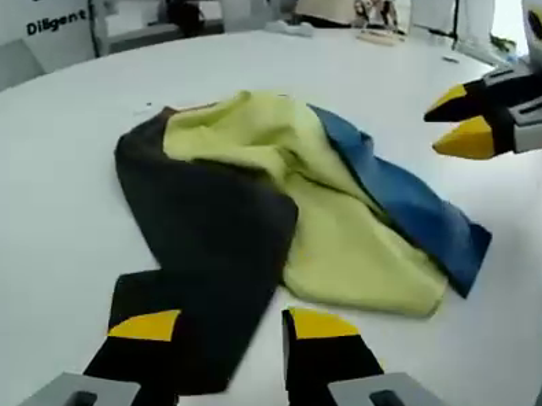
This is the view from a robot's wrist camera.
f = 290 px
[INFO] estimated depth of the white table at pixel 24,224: 205 mm
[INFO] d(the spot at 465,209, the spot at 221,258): 250 mm
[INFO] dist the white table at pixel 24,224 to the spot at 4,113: 478 mm
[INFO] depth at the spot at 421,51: 1069 mm
